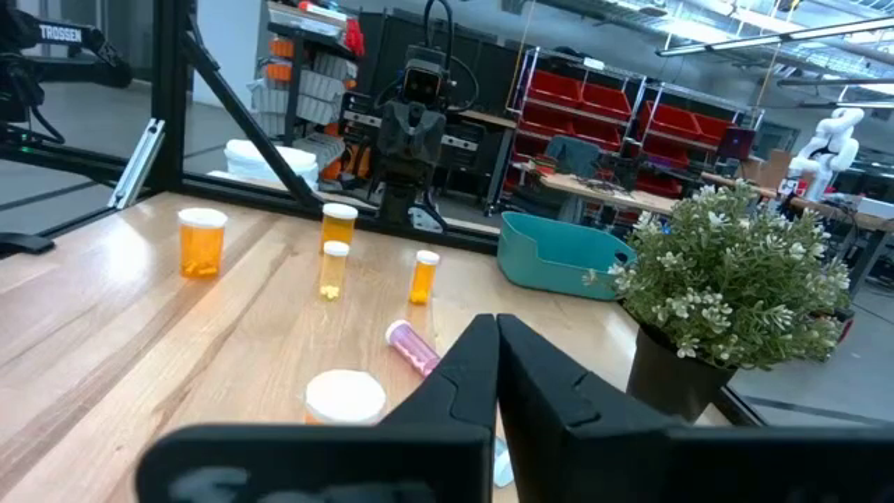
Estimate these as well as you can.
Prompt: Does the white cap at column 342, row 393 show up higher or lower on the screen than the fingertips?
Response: lower

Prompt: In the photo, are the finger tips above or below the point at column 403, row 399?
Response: above

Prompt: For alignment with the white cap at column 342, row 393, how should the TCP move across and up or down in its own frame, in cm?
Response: 7.2 left / 11.0 down

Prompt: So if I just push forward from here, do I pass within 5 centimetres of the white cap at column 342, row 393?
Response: no

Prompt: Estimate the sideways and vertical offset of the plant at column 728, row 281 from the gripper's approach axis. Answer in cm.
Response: 20.5 right / 8.6 down

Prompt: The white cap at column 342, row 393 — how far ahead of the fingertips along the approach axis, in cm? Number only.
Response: 11.9

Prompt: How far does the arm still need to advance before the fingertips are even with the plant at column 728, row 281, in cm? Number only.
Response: 22.3

